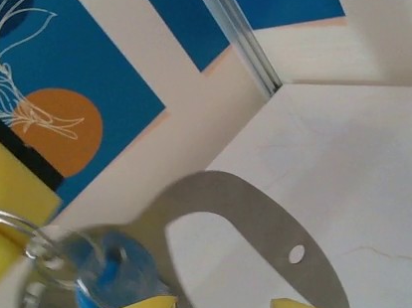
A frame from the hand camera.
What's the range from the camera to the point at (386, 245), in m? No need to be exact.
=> 0.44 m
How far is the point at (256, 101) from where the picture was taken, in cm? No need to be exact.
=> 93 cm
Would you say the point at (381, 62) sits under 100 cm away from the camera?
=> Yep
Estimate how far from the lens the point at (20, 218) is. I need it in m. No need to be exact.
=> 0.11 m
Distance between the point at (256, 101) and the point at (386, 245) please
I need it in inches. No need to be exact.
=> 22 in
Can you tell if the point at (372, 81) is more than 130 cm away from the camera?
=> Nope
